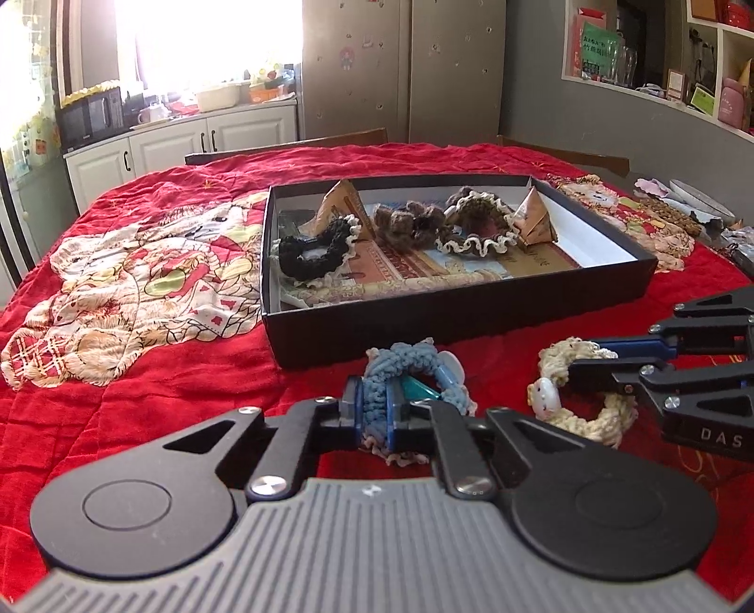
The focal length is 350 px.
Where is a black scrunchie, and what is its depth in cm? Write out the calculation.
Location: (291, 247)
Endpoints: (280, 265), (346, 241)
Size in the image = √((346 − 280)² + (265 − 241)²) = 70 px
Actual size ≈ 5.1 cm
Distance = focal length × actual size / size in the image = 350 × 5.1 / 70 = 25.5 cm
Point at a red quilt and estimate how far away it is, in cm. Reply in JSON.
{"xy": [158, 394], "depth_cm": 17.2}
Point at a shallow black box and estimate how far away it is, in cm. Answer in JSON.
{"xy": [333, 333], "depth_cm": 18.7}
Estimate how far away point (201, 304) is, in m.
0.236
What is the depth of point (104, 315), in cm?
22.7
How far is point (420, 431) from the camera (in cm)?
9.7
